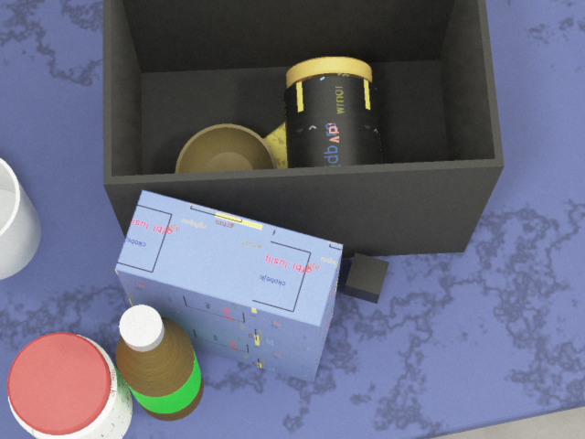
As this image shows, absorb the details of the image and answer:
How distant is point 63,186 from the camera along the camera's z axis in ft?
3.771

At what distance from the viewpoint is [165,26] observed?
1095 millimetres

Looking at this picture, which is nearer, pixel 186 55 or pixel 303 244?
pixel 303 244

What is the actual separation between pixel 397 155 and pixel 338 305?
6.12 inches

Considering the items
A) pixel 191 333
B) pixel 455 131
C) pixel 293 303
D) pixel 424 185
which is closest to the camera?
pixel 293 303

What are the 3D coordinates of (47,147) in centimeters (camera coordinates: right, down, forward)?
(-23.2, -6.8, 116.2)

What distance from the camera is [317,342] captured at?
94.0 centimetres

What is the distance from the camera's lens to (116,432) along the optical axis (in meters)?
1.036

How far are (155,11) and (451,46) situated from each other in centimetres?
26.6

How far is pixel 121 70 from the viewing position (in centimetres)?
101.4

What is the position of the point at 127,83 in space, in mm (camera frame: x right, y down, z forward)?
(-142, -117, 1059)

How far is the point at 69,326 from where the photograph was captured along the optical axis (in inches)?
43.58

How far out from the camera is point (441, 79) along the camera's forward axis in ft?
3.858

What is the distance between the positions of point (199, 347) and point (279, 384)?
7.8cm

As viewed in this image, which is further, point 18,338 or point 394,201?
point 18,338

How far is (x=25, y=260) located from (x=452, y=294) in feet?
1.276

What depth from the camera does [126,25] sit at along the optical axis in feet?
3.522
